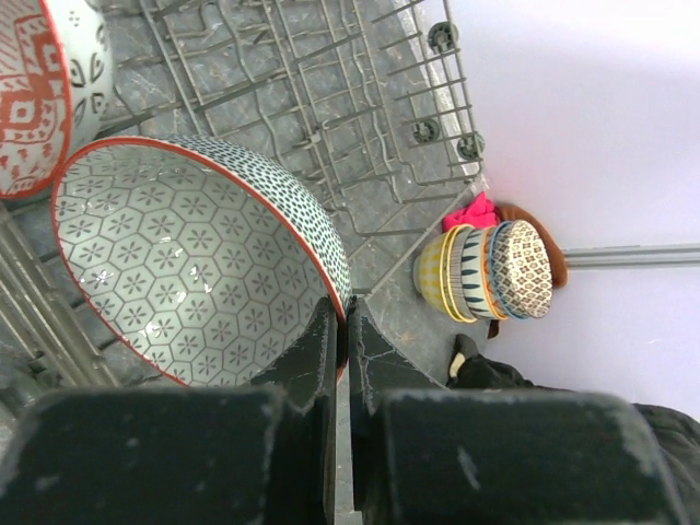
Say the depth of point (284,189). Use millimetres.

~120 millimetres

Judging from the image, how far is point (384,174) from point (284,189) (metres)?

~0.352 metres

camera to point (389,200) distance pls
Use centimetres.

~51.3 centimetres

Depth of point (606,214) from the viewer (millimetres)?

~721 millimetres

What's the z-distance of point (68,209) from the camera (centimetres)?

~14.7 centimetres

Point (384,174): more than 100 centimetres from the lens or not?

no

